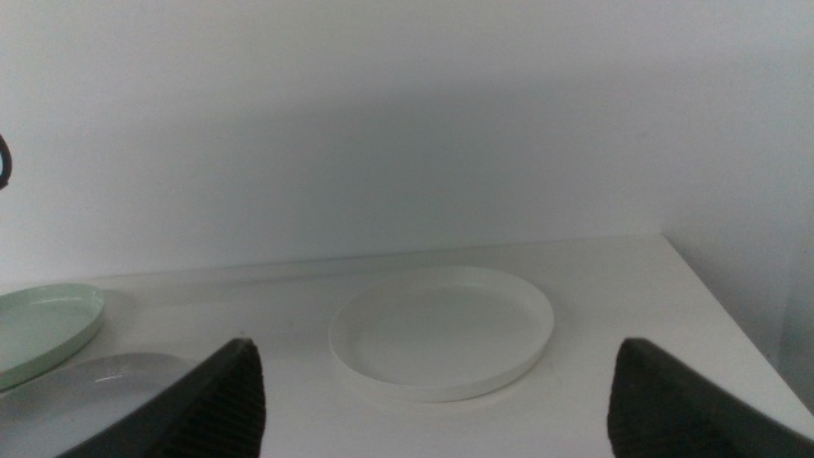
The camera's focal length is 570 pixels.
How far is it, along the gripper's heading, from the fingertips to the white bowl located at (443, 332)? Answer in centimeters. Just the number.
32.5
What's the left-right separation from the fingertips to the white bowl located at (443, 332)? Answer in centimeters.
right: 2.5
